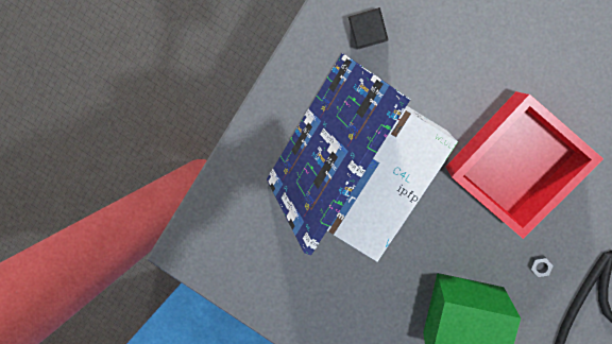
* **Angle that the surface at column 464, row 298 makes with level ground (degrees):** 90°
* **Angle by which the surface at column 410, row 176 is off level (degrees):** 0°
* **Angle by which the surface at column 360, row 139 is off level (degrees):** 61°
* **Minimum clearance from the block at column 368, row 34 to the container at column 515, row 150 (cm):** 9 cm
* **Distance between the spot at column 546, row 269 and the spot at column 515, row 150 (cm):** 9 cm
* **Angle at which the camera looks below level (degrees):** 76°
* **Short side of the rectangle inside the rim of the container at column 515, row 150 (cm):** 5 cm
